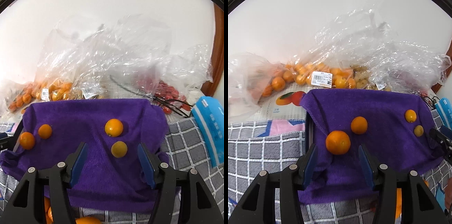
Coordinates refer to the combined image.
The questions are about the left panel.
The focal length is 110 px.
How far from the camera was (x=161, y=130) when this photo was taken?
6.72 inches

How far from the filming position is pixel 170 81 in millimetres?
279

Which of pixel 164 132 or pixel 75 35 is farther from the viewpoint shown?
pixel 75 35

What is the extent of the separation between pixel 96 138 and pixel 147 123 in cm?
10.1

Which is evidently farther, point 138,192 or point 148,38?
point 148,38

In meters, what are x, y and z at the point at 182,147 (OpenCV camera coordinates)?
(0.143, 0.071, 0.170)

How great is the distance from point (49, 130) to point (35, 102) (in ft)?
0.675

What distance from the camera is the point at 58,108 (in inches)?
9.70

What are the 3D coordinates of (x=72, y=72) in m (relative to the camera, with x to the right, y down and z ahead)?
(-0.114, -0.116, 0.281)

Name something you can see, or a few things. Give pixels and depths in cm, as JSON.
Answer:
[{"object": "rounder citrus", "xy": [113, 127], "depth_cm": 18.8}, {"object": "checked cloth", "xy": [188, 138], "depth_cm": 17.9}, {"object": "kumquat", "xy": [119, 149], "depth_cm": 16.3}]

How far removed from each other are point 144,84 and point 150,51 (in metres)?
0.079

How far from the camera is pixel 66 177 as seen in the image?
61 millimetres

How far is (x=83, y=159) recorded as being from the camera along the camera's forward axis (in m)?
0.090

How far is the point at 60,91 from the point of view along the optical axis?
0.936ft

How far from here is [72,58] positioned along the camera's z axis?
0.263m

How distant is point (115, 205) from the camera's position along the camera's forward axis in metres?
0.094

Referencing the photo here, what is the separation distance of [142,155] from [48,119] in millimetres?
246

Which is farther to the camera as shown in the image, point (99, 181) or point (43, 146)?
point (43, 146)
